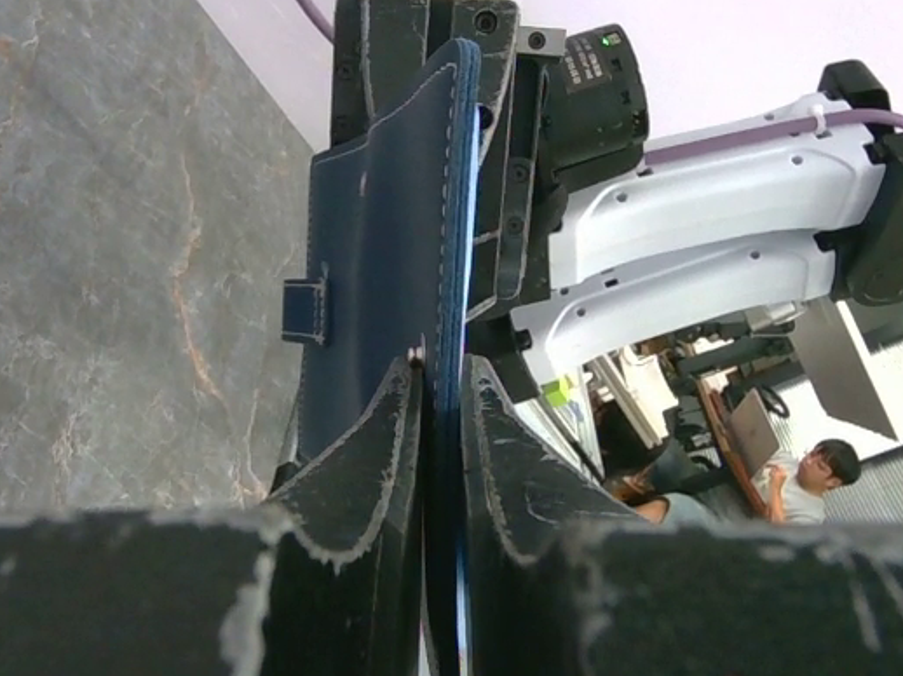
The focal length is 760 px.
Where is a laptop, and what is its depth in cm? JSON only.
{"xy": [757, 443], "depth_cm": 334.0}
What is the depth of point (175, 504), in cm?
36.9
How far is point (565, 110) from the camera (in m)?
0.329
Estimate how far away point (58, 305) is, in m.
0.359
